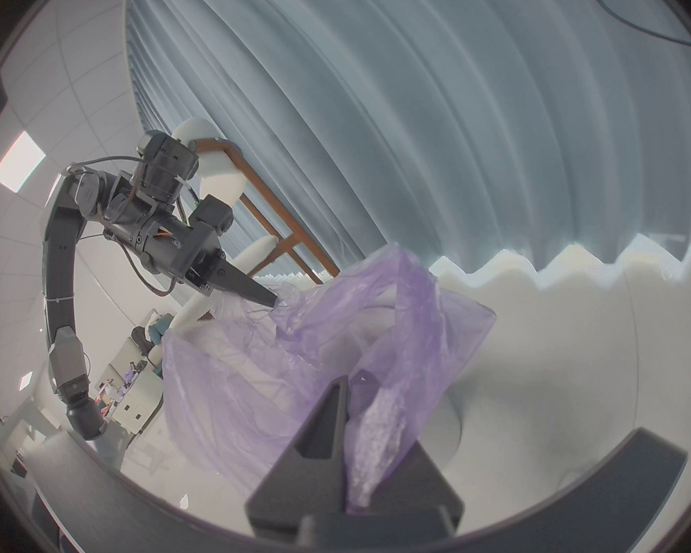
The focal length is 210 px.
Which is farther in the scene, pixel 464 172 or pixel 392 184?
pixel 392 184

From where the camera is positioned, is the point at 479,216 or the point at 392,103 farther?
the point at 479,216

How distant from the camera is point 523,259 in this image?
457mm

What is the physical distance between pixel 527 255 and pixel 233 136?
47.68 inches

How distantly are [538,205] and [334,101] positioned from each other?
21.01 inches

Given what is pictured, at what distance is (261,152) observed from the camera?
2.441ft

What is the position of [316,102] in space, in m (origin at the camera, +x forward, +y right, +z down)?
(0.421, -0.078, -0.436)

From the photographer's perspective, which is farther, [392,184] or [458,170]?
[392,184]

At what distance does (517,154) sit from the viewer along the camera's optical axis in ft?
0.934

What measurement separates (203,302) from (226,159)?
1.070 ft

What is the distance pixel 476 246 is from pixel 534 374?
13.64 inches

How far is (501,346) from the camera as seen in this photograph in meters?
0.357

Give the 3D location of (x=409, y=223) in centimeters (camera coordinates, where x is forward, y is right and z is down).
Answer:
(60.2, 19.5, -16.0)

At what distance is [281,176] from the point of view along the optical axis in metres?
0.794

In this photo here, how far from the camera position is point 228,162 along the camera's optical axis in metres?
0.407

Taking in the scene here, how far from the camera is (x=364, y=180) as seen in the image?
1.753 ft

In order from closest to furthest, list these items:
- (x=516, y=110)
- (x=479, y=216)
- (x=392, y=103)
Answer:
1. (x=516, y=110)
2. (x=392, y=103)
3. (x=479, y=216)

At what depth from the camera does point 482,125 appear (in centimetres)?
31.2

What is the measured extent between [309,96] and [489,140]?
17.38 inches

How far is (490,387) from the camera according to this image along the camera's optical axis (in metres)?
0.315

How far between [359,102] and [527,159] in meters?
0.398

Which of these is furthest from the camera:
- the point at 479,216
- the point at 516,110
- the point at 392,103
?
the point at 479,216

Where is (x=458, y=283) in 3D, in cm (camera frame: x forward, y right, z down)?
(57.3, 34.2, 2.3)
